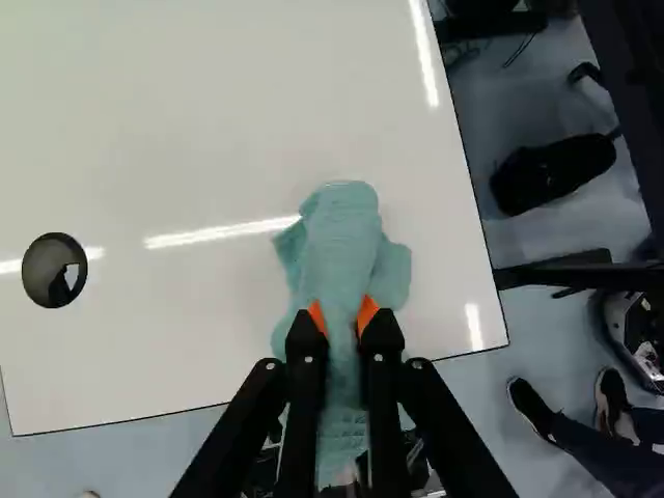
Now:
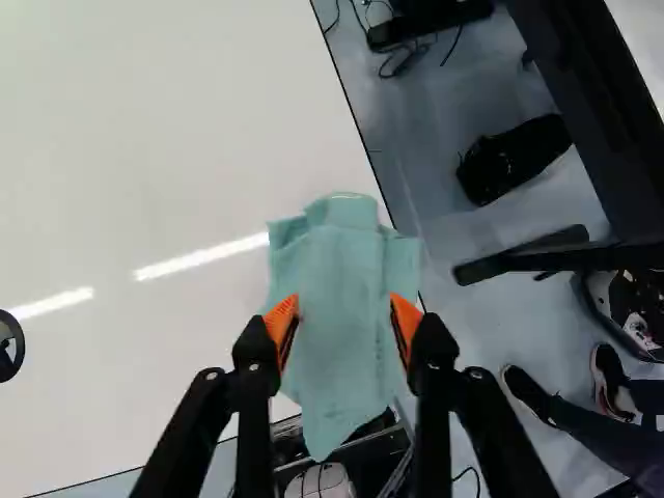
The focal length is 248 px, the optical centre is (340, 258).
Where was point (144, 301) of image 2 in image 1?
[222, 243]
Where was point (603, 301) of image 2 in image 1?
[618, 326]
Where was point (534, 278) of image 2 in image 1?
[552, 295]
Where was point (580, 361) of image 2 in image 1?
[586, 383]
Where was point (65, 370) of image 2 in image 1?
[130, 303]
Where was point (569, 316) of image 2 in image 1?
[581, 338]
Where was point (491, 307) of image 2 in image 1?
[506, 318]
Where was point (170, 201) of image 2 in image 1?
[260, 149]
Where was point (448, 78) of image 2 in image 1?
[494, 85]
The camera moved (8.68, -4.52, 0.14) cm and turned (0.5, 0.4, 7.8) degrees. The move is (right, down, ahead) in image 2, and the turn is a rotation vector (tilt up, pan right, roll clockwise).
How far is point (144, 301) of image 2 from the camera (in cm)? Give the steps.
Same point in image 1: (222, 243)
Lens distortion: small
Corrected for the turn = (222, 243) rotated by (-0.5, -0.4, -7.8) degrees = (219, 261)
Parallax in x = 219 - 144 = 75 px
Pixels from centre = 219 - 340 = -121 px
Depth = (focal length · move right - pixels from centre · move ahead) / parallax = (248 · 8.68 - (-121) · 0.14) / 75 = (2152.64 - (-16.94)) / 75 = 2169.58 / 75 = 28.9 cm
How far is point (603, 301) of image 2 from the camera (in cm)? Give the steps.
Same point in image 1: (618, 326)
Lens distortion: too large to triangulate
Depth by eye ≈ 100.3 cm
